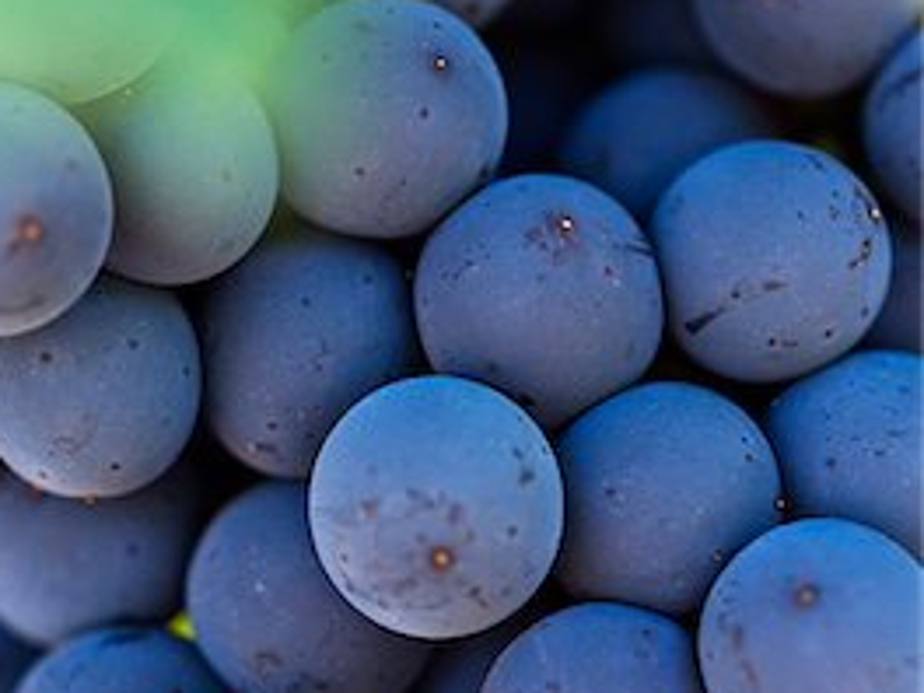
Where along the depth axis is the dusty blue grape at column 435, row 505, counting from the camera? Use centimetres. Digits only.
14

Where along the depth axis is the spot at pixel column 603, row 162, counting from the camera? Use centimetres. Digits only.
17

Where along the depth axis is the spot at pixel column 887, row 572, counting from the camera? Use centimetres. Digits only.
14

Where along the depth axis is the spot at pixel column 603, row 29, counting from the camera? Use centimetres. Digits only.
18

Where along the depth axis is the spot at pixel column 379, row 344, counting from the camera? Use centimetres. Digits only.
16

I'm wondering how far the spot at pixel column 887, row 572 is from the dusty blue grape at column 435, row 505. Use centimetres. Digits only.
2

